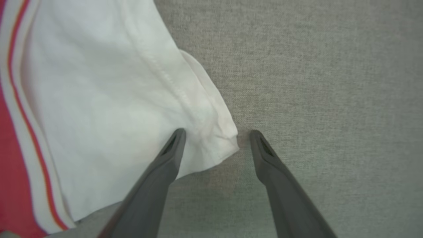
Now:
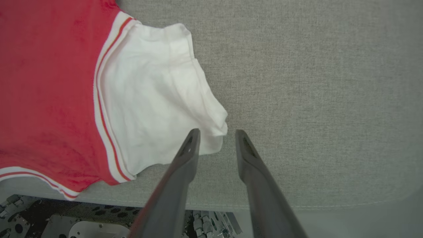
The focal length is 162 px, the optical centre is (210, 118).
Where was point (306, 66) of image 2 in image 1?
[355, 127]
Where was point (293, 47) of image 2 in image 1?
[342, 101]
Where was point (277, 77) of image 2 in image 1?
[320, 141]
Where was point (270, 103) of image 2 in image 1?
[308, 175]
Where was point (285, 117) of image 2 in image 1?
[324, 191]
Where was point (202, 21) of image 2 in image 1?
[222, 59]
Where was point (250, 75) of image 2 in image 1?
[285, 139]
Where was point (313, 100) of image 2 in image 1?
[357, 169]
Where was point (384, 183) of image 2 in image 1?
out of view
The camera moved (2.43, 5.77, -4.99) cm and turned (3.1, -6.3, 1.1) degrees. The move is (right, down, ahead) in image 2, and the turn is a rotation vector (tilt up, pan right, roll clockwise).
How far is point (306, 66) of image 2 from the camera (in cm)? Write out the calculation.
In image 1: (355, 127)
Lens distortion: too large to triangulate
Depth by eye ≈ 14.8 cm
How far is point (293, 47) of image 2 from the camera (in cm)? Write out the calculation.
In image 1: (342, 101)
Lens distortion: small
Without the rotation = (342, 101) rotated by (-3.1, 6.3, -1.1) degrees = (374, 106)
Parallax in x = 374 − 293 = 81 px
Pixels from centre = 374 − 210 = 164 px
Depth = (focal length × move right − pixels from centre × move ahead) ÷ parallax = (162 × 2.43 − 164 × (-4.99)) ÷ 81 = (393.66 − (-818.36)) ÷ 81 = 1212.02 ÷ 81 = 15.0 cm
